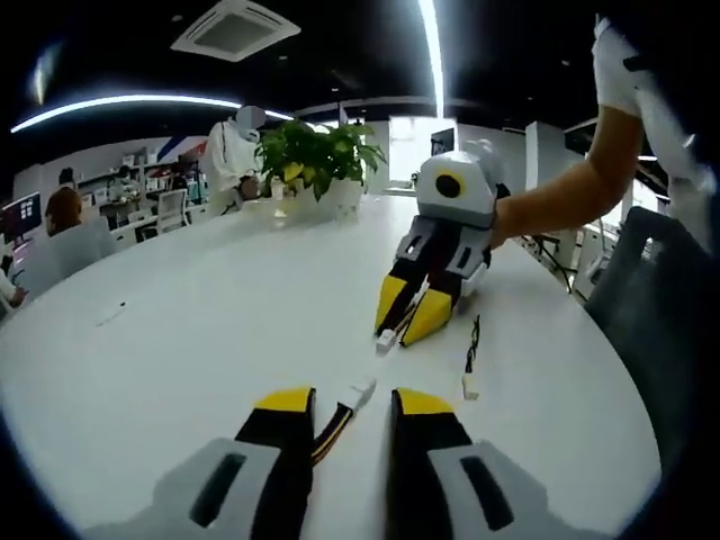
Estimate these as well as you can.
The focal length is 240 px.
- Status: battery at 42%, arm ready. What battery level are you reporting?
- 42%
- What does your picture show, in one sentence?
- It shows two grippers with yellow-tipped fingers handling small cables with white connectors over a white table in an office.
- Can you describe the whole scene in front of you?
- I'm over a white table in an office, with my yellow-tipped gripper at the bottom of the view and a second similar gripper reaching in from the right beside a person's arm. A few short cables with white connectors lie on or are held near the table. A leafy green plant stands at the far side, with people, chairs and shelves behind it.
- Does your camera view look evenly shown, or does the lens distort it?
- The wide-angle lens bends the view and leaves dark, blurred corners.
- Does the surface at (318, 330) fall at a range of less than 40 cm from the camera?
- Yes.
